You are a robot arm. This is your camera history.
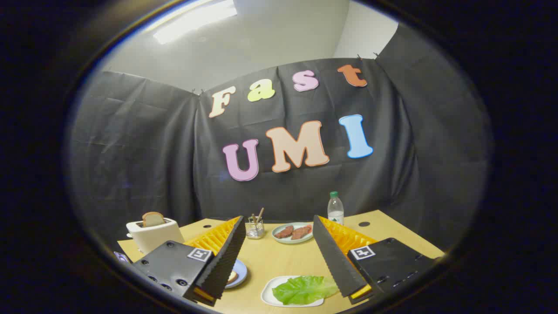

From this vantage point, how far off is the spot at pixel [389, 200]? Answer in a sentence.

That's 27.2 inches.

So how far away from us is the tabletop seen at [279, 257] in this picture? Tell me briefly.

Around 15.7 inches.

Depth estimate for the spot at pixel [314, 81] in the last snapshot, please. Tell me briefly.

Looks like 35.6 inches.

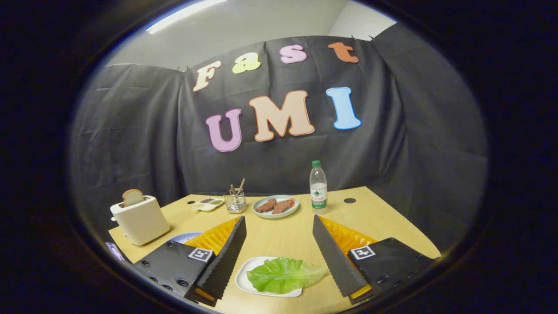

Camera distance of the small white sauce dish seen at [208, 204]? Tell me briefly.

26.5 inches from the camera.

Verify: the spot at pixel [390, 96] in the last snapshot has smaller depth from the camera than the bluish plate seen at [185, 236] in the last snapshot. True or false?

false

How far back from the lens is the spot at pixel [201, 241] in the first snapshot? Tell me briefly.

Around 3.2 inches.

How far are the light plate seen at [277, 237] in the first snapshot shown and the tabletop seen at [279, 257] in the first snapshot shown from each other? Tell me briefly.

5.8 inches or so.

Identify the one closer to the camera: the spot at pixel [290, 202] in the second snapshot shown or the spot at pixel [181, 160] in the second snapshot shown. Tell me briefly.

the spot at pixel [290, 202] in the second snapshot shown

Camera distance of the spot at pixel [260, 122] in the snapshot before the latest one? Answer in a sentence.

I'd say 38.9 inches.

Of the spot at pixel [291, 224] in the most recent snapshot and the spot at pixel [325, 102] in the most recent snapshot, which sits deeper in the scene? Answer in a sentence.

The spot at pixel [325, 102] in the most recent snapshot is the more distant one.

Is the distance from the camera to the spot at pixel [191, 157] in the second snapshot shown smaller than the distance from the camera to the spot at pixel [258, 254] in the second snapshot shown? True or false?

false

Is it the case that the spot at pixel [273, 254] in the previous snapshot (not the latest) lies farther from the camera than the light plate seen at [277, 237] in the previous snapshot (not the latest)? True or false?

false

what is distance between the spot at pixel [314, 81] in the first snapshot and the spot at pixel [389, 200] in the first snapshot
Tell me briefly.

Around 43.3 inches.

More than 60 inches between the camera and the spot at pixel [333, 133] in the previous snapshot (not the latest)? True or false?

false

